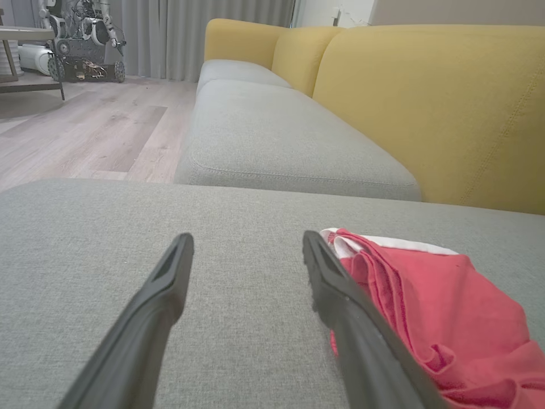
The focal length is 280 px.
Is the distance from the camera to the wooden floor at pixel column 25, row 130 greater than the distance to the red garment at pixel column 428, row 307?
Yes

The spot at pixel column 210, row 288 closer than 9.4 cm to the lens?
No

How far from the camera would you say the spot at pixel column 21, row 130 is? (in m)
About 1.34 m

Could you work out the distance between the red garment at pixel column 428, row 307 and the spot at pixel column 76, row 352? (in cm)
About 23 cm

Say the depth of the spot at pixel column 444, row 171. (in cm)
About 67 cm

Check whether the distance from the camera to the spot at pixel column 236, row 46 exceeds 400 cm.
No

